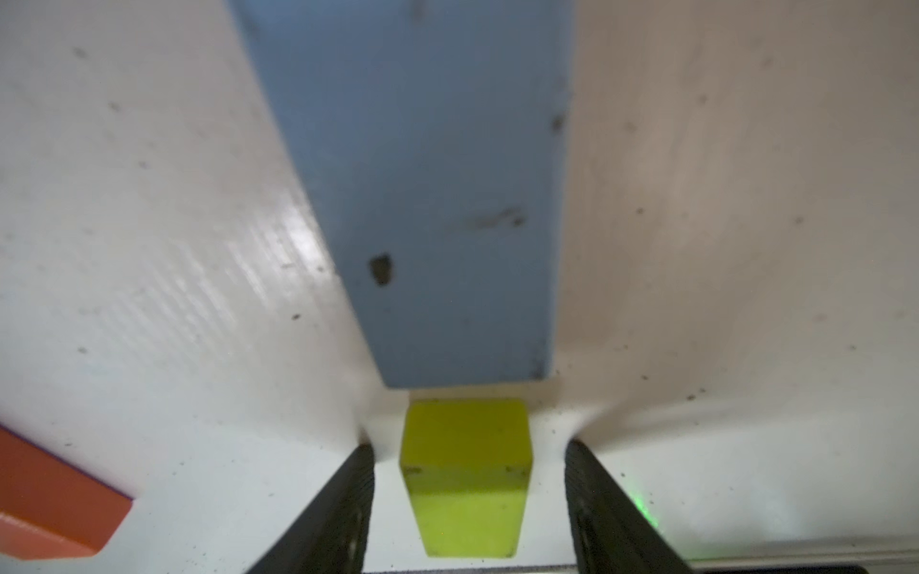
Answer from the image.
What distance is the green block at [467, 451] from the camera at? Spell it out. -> Seven centimetres.
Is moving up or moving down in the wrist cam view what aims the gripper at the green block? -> Up.
